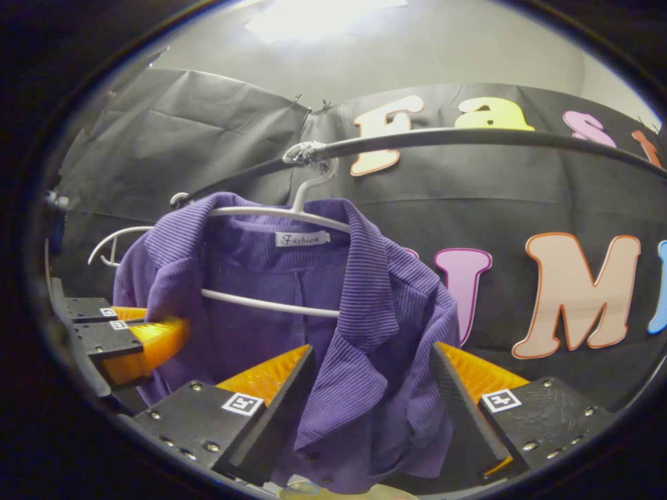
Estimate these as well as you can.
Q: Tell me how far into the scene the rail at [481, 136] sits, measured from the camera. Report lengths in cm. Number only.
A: 13.2
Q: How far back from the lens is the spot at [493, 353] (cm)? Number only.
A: 33.0
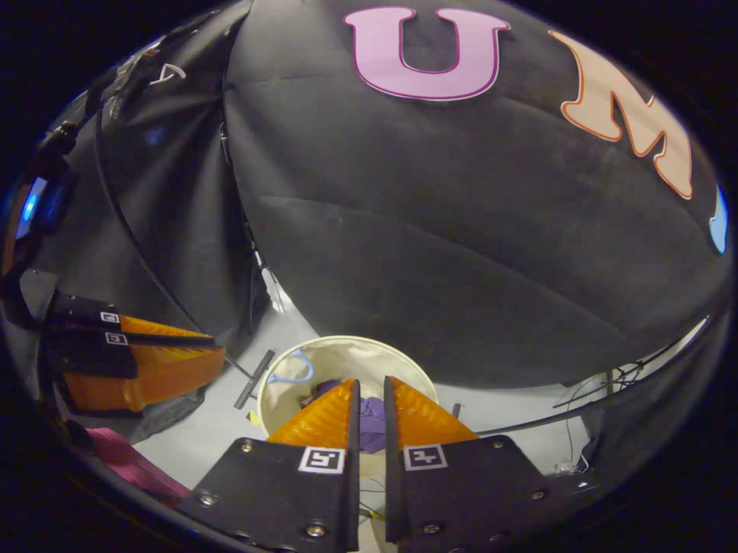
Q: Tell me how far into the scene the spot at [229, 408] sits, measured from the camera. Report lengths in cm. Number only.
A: 75.7
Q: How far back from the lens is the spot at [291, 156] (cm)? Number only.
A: 43.8
